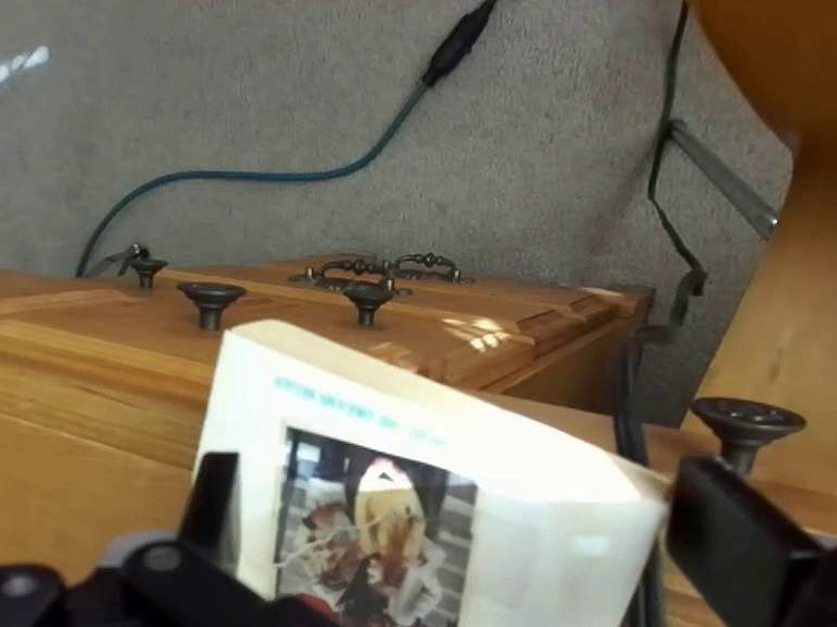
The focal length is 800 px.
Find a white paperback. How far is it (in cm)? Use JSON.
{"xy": [439, 519], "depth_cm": 16.9}
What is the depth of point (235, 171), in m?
1.13
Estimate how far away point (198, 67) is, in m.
1.13
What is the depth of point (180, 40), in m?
1.14
